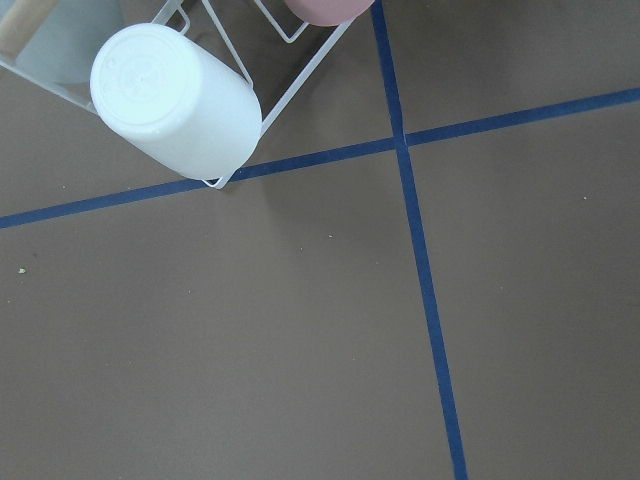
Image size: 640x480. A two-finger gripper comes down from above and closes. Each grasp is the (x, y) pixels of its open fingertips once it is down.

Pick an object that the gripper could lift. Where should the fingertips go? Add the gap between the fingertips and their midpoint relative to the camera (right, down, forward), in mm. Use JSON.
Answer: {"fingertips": [[138, 169], [222, 38]], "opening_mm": 82, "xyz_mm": [-75, -73, 247]}

